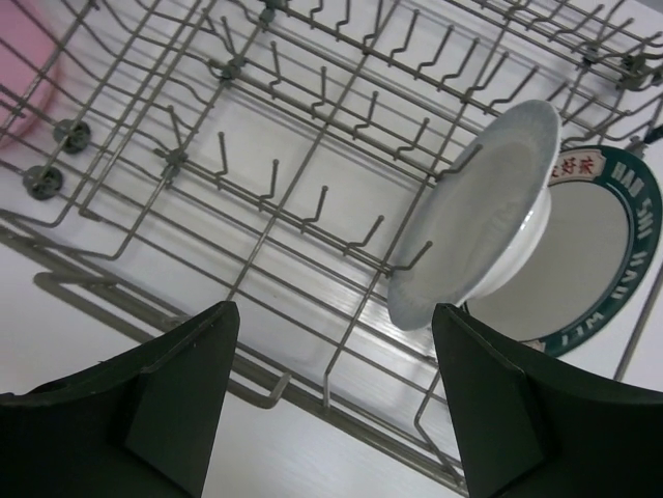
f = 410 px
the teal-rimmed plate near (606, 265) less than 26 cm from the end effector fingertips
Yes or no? Yes
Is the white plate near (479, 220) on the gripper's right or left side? Right
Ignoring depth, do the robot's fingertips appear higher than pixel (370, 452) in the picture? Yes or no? Yes
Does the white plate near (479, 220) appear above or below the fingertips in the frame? Above
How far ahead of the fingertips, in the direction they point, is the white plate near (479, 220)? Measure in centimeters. 11.1 cm
